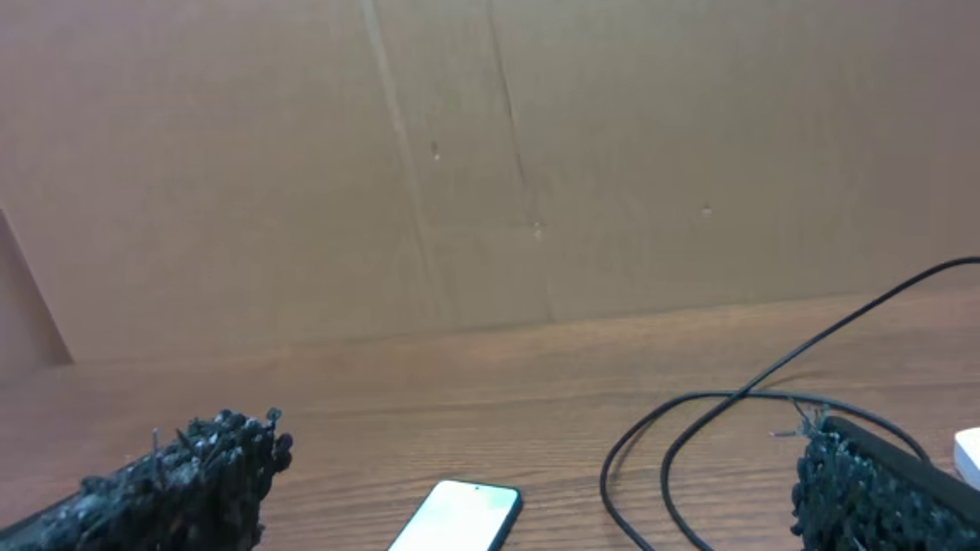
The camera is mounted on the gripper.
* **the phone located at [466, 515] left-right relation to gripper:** left
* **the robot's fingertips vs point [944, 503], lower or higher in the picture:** higher
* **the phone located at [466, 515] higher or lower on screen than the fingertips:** lower
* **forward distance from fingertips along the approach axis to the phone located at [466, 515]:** 0.206 metres
